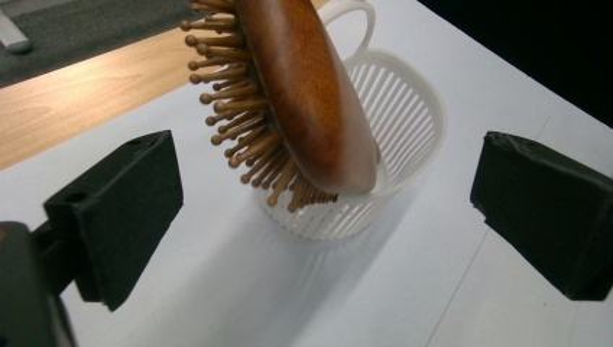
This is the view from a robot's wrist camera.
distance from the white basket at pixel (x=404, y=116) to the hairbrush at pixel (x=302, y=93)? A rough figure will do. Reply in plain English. Looks like 8 in.
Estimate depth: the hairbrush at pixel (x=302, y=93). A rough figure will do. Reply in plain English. Close to 3 in.
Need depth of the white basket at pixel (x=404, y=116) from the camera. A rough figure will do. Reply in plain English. Looks like 10 in.
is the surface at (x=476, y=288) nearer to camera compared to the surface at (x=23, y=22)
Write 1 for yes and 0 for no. 1
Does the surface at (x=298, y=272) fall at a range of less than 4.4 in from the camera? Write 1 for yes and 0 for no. 0
